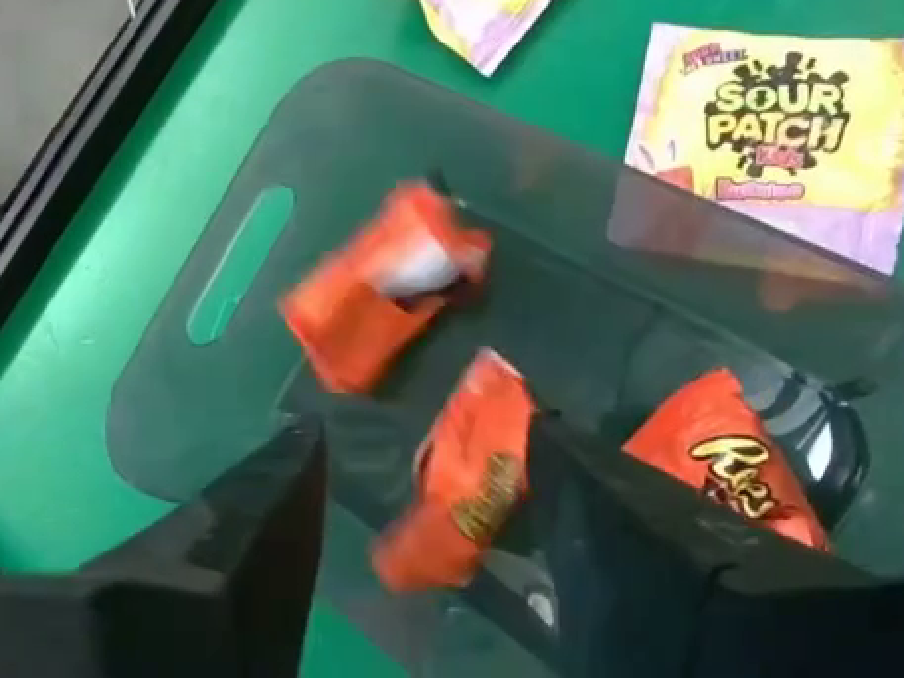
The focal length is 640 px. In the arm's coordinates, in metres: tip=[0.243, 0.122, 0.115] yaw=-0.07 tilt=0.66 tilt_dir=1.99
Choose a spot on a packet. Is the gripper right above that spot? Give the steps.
Packet: at (780, 115)
Going straight down, the gripper lands at: (523, 456)
Error right in the picture ≈ 0.089 m
Error up in the picture ≈ 0.105 m
Picture right, in the arm's axes = (cos(yaw), sin(yaw)) = (cos(-0.07), sin(-0.07)) = (0.998, -0.070)
Picture up, in the arm's axes = (-sin(yaw), cos(yaw)) = (0.070, 0.998)
Move = error right · picture right + error up · picture up = 0.089 · (0.998, -0.070) + 0.105 · (0.070, 0.998) = (0.096, 0.099) m
New position = tip + move = (0.243, 0.122) + (0.096, 0.099) = (0.339, 0.221) m
Length of the move = √(0.096² + 0.099²) = 0.138 m
Lined up (within 0.02 m)? 0.138 ≥ 0.02, so no
